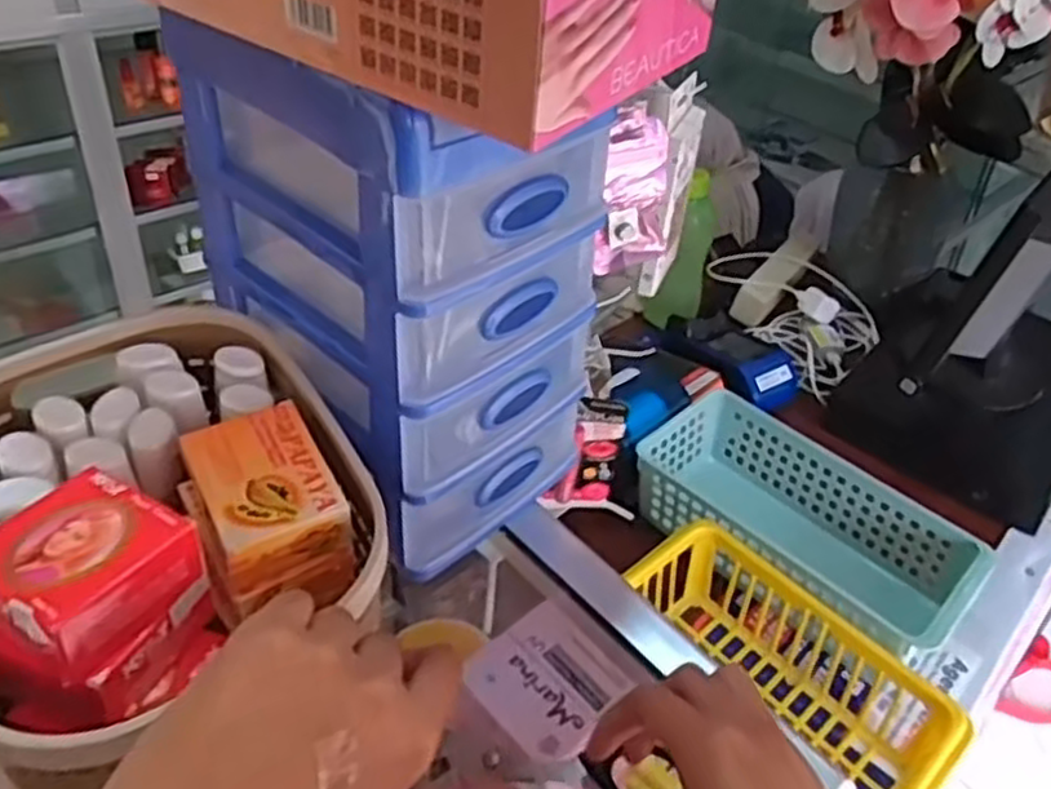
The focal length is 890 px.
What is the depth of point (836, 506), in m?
0.74
